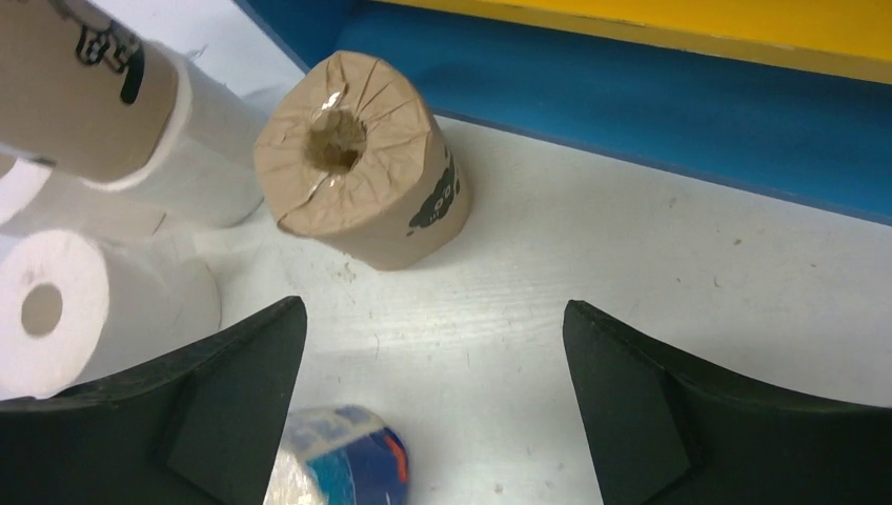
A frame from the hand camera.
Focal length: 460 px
Prompt: Are the fingertips left or right of the brown-paper-wrapped roll seen at column 366, row 188 from this viewpoint?
Response: Right

Prompt: Should the brown-paper-wrapped roll seen at column 366, row 188 go down or up in the frame in order to reach the blue-and-white plastic-wrapped paper towel roll seen at column 342, row 460?
Response: Down

Prompt: So in this frame, is the gripper off to the right or the left of the blue-and-white plastic-wrapped paper towel roll seen at column 342, row 460?
Response: Right

